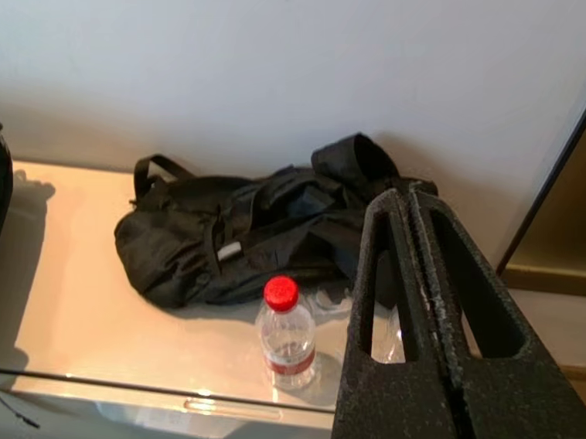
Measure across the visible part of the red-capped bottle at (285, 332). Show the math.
Physical size: about 6.2 cm
Endpoints: (260, 339), (315, 325)
Size in pixels = sqrt((315 - 260)^2 + (339 - 325)^2) = 57 px
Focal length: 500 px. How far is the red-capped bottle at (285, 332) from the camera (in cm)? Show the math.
Depth = focal length * physical size / size in pixels = 500 * 6.2 / 57 = 54.4 cm
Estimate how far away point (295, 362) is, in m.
0.589
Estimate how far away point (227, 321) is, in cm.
72.7
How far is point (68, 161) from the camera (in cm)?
90.3
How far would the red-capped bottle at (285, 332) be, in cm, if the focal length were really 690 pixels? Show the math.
Depth = focal length * physical size / size in pixels = 690 * 6.2 / 57 = 75.1 cm
